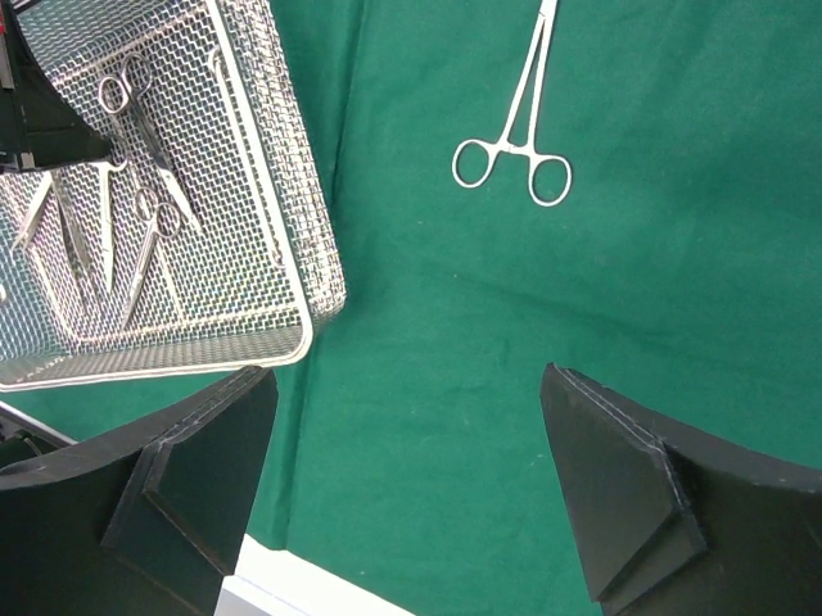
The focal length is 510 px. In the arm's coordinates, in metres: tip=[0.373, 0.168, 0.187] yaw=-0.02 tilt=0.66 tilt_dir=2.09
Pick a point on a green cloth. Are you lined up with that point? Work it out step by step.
Green cloth: at (669, 282)
Spot straight below the gripper: (511, 253)
Gap right in the image ≈ 0.088 m
Gap up in the image ≈ -0.009 m
Image right, in the arm's axes = (cos(yaw), sin(yaw)) = (cos(-0.02), sin(-0.02)) = (1.000, -0.020)
Image up, in the arm's axes = (-sin(yaw), cos(yaw)) = (0.020, 1.000)
Move = gap right · image right + gap up · image up = 0.088 · (1.000, -0.020) + (-0.009) · (0.020, 1.000) = (0.088, -0.011) m
New position = tip + move = (0.373, 0.168) + (0.088, -0.011) = (0.461, 0.157) m
Distance to move = √(0.088² + (-0.011)²) = 0.089 m
Lined up (within 0.02 m)? 0.089 ≥ 0.02, so no
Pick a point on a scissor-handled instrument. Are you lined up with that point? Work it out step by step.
Scissor-handled instrument: at (149, 208)
Spot straight below the gripper: (511, 253)
Gap right in the image ≈ -0.285 m
Gap up in the image ≈ 0.014 m
Image right, in the arm's axes = (cos(yaw), sin(yaw)) = (cos(-0.02), sin(-0.02)) = (1.000, -0.020)
Image up, in the arm's axes = (-sin(yaw), cos(yaw)) = (0.020, 1.000)
Move = gap right · image right + gap up · image up = -0.285 · (1.000, -0.020) + 0.014 · (0.020, 1.000) = (-0.285, 0.020) m
New position = tip + move = (0.373, 0.168) + (-0.285, 0.020) = (0.088, 0.188) m
Distance to move = √((-0.285)² + 0.020²) = 0.286 m
Lined up (within 0.02 m)? 0.286 ≥ 0.02, so no
